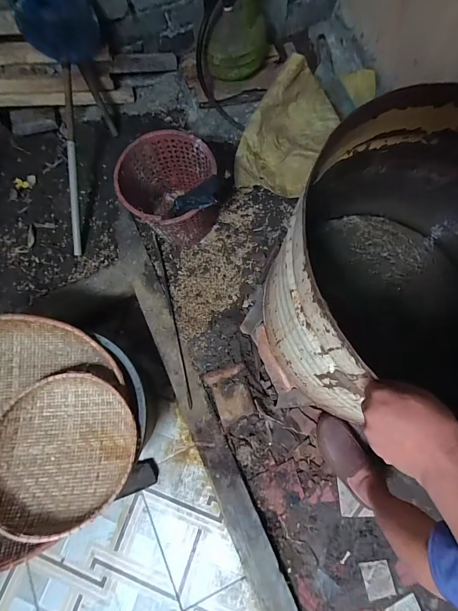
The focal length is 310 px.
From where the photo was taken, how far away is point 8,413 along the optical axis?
828 millimetres

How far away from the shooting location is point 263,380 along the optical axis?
96.4 centimetres

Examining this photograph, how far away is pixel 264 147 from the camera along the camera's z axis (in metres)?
1.144

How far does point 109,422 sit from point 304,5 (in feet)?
5.251

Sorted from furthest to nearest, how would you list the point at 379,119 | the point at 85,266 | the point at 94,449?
the point at 85,266
the point at 94,449
the point at 379,119

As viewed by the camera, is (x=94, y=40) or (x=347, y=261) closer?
(x=347, y=261)

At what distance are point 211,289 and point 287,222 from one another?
37.1 cm

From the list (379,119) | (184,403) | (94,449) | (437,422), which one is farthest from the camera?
(184,403)

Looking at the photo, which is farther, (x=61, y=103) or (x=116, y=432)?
(x=61, y=103)

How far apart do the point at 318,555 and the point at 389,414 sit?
80.7cm

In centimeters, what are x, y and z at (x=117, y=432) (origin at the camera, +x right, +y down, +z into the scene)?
(-29.1, 33.3, 84.3)

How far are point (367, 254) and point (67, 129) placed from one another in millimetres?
1186

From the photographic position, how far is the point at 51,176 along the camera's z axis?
117.5cm

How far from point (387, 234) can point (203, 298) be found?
1.927 ft

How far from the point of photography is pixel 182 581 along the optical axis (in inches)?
38.49

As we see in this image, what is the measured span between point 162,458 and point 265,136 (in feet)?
3.903

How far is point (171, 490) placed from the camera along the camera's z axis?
1048 millimetres

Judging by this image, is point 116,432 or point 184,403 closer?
point 116,432

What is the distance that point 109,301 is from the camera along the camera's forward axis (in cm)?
118.4

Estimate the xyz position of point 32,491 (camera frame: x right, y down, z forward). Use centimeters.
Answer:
(-47.5, 44.9, 78.3)

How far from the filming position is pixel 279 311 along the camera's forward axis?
24.95 inches

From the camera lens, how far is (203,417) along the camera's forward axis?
0.944 meters

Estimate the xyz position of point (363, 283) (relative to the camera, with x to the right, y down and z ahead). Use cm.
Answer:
(37.1, -6.0, 85.1)
